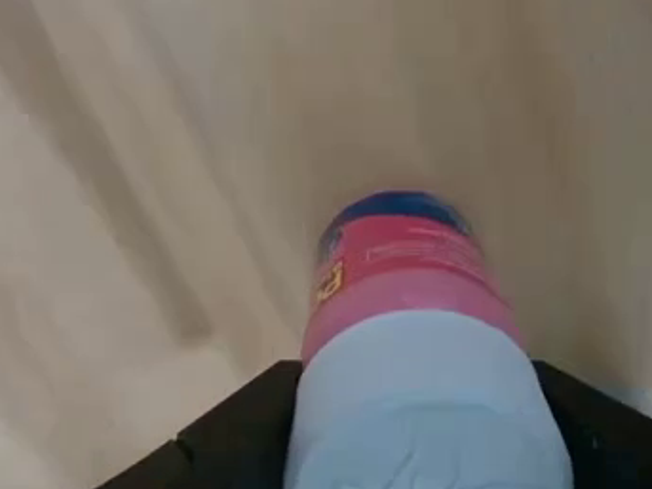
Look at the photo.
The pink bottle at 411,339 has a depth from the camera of 8.0 centimetres.
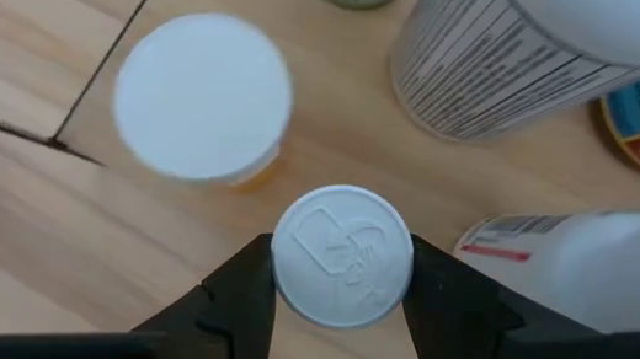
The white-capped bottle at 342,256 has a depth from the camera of 9.4 centimetres.
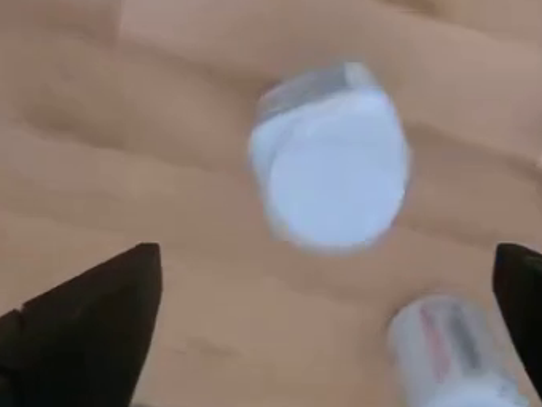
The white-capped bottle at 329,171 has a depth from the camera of 14.5 centimetres.
